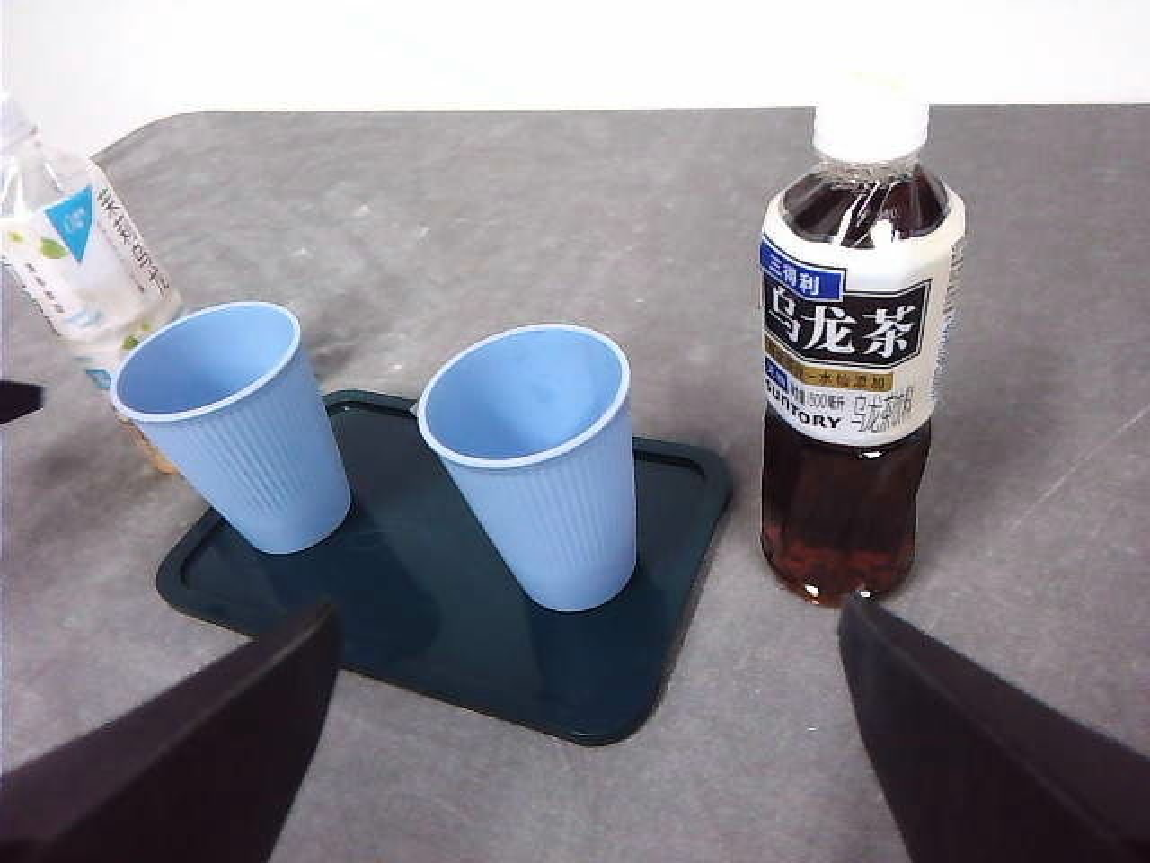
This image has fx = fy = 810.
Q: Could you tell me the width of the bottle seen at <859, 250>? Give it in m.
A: 0.055m.
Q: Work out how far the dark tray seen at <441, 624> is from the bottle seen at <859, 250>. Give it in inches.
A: 9.5in.
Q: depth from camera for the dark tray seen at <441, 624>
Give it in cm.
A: 36.3cm.
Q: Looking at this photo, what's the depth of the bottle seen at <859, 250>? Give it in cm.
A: 22.2cm.
